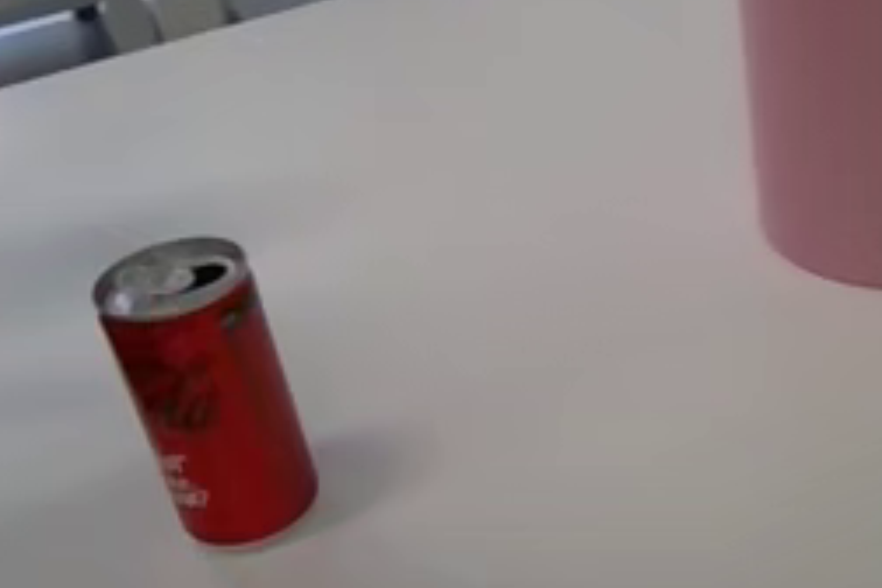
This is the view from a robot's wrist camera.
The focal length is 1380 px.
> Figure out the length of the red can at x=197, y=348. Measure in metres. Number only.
0.109
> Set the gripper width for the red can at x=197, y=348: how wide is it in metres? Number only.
0.050
